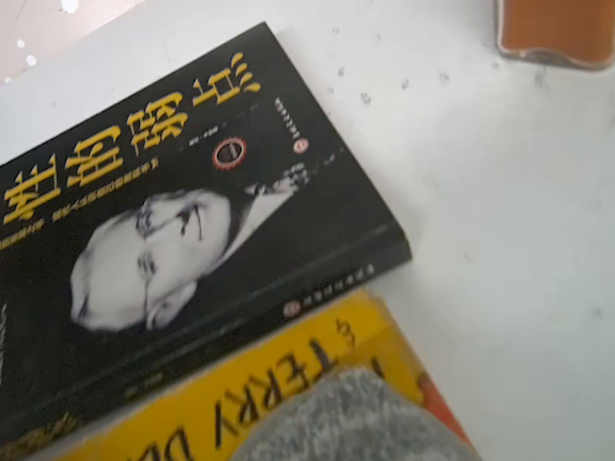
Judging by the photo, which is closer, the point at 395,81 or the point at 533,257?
the point at 533,257

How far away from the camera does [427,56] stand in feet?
0.739

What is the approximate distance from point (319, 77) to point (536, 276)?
133 millimetres

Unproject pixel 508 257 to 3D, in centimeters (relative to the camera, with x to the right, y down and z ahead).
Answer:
(5.7, 0.7, 16.0)

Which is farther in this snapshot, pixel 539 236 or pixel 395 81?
pixel 395 81

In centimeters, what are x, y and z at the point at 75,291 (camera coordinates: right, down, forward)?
(-9.0, 2.2, 17.9)

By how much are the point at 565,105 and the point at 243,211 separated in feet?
0.385

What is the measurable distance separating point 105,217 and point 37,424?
82 millimetres

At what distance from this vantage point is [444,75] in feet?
0.706

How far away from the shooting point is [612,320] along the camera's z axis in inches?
5.51

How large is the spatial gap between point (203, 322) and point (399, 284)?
0.063 meters

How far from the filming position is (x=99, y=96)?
336 mm

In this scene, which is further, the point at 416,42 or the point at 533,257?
the point at 416,42

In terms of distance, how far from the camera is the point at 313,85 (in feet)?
0.781

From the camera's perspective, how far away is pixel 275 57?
232 mm

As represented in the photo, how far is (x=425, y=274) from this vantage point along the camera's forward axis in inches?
6.45

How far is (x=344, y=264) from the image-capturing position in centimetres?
15.6

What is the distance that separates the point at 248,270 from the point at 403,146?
0.259 feet

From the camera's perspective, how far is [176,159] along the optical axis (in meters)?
0.208

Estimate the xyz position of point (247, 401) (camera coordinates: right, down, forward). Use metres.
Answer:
(-0.014, 0.034, 0.107)

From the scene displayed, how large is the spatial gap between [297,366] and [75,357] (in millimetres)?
94
